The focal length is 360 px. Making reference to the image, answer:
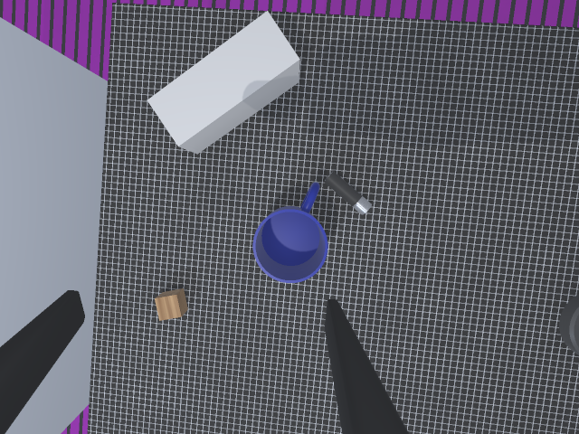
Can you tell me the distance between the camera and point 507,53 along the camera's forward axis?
1.524 feet

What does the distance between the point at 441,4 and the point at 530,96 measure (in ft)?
3.442

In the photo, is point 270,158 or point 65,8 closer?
point 270,158

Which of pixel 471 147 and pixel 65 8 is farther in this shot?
pixel 65 8

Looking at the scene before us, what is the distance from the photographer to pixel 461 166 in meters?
0.474

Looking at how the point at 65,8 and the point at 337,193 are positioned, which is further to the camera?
the point at 65,8

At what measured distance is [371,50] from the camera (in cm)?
46.5

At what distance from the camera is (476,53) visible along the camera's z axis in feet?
1.524

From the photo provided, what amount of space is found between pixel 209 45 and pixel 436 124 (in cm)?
30.8

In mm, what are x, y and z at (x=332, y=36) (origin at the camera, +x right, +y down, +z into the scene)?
(53, -229, 463)

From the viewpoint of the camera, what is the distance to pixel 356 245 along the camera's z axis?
482 mm

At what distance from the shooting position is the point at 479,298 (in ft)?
1.594

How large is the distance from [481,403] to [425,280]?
179 millimetres

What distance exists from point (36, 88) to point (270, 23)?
1.743 feet

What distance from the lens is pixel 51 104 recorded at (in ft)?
2.268

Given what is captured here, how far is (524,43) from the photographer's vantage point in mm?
464

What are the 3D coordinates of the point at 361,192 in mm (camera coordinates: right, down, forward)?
(92, -32, 477)
